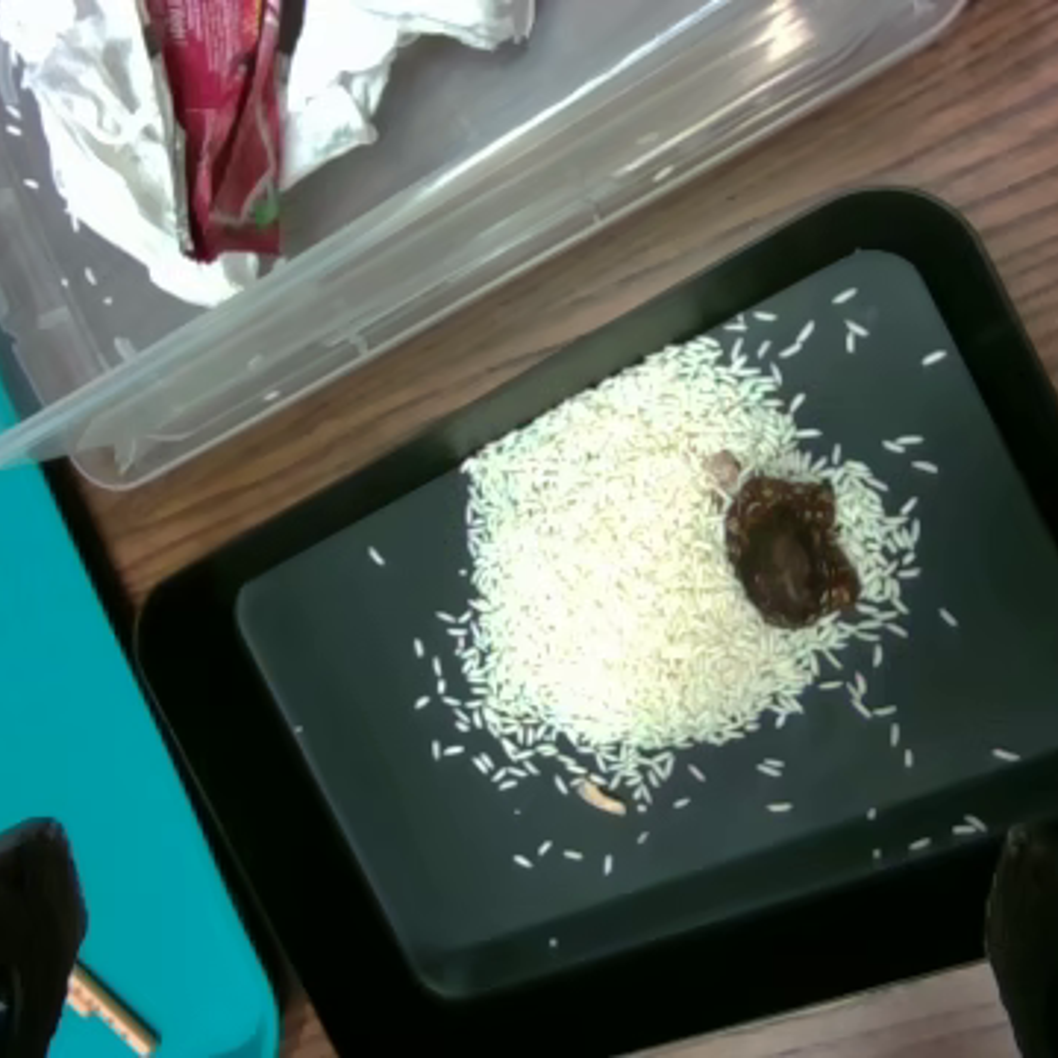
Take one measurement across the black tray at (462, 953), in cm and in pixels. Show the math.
Real size ~ 20.1 cm
Edges: (515, 380), (820, 997)
Apparent size = sqrt((820 - 515)**2 + (997 - 380)**2) = 688 px
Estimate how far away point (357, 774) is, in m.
0.33
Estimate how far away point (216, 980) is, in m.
0.37
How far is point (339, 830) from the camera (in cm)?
33.8
